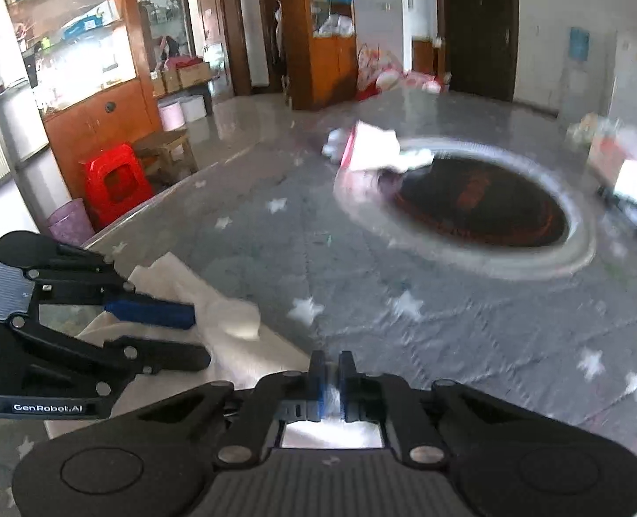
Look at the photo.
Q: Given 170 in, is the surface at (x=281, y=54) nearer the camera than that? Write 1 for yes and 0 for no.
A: 1
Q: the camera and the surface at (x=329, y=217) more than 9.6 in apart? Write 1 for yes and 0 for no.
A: 1
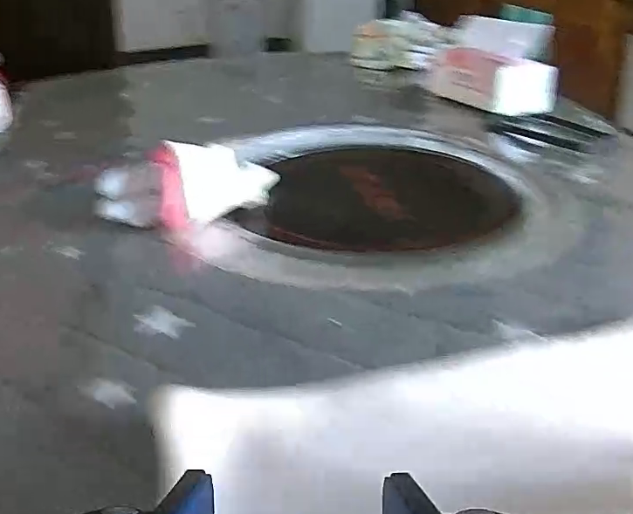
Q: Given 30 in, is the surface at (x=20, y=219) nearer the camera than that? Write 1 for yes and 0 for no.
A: 1
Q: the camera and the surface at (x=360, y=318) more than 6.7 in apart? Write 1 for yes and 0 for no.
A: 1
